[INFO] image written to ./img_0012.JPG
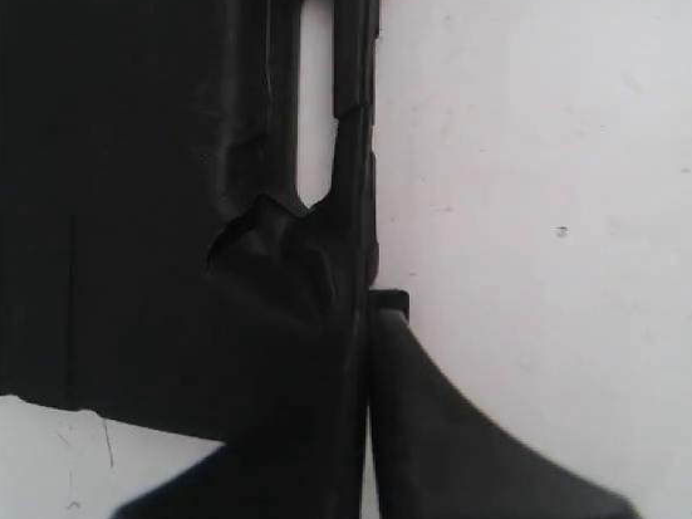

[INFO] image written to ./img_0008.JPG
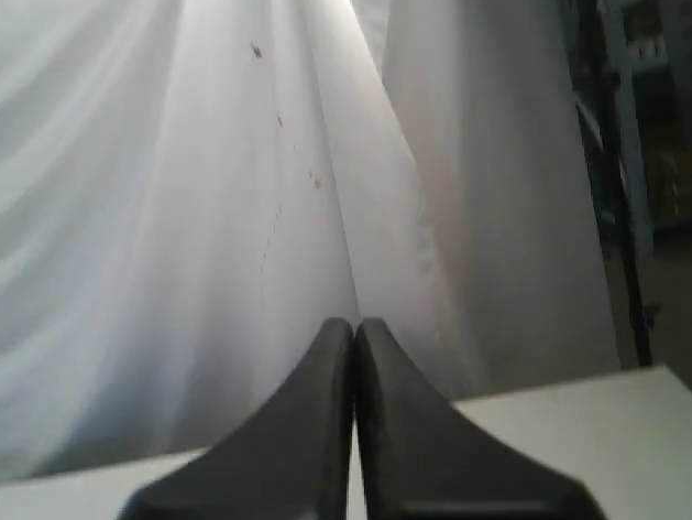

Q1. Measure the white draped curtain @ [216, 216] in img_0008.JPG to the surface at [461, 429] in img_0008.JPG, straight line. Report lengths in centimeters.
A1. The estimated distance from the surface at [461, 429] in img_0008.JPG to the white draped curtain @ [216, 216] in img_0008.JPG is 80.1 cm.

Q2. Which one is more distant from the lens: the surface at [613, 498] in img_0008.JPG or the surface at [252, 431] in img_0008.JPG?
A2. Looking at the surface at [613, 498] in img_0008.JPG and the surface at [252, 431] in img_0008.JPG, the one further back is the surface at [613, 498] in img_0008.JPG.

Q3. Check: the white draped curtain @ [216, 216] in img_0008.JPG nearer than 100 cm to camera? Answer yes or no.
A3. yes

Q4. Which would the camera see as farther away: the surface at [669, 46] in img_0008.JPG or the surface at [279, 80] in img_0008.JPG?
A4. Of the surface at [669, 46] in img_0008.JPG and the surface at [279, 80] in img_0008.JPG, the camera is farther from the surface at [669, 46] in img_0008.JPG.

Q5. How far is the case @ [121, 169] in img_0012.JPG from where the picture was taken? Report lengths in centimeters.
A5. The distance from the camera to the case @ [121, 169] in img_0012.JPG is 24.7 cm.

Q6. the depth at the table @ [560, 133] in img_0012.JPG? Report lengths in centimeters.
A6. The distance between the camera and the table @ [560, 133] in img_0012.JPG comes out to 25.4 cm.

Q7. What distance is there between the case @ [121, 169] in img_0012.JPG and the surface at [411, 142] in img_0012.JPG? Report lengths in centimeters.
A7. Measured in 3D, the distance from the case @ [121, 169] in img_0012.JPG to the surface at [411, 142] in img_0012.JPG is 12.2 cm.

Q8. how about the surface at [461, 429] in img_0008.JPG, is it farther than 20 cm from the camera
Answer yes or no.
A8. no

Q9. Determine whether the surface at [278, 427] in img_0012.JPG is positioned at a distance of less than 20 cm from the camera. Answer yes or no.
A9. yes

